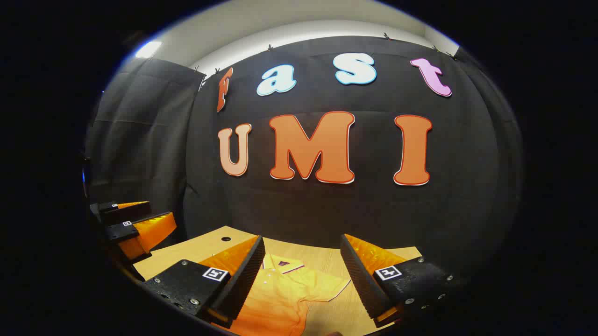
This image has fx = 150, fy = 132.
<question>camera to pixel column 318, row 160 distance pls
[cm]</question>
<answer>Its depth is about 56.9 centimeters.</answer>
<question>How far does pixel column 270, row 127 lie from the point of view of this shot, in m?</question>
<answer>Around 0.627 meters.</answer>
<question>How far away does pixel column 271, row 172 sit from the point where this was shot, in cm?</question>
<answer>Close to 65.0 centimeters.</answer>
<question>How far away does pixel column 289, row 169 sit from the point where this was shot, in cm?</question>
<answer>Pixel column 289, row 169 sits about 61.6 centimeters away.</answer>
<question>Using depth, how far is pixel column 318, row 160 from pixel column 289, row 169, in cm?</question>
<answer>Around 12.9 centimeters.</answer>
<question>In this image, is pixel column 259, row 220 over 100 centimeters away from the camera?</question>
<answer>no</answer>
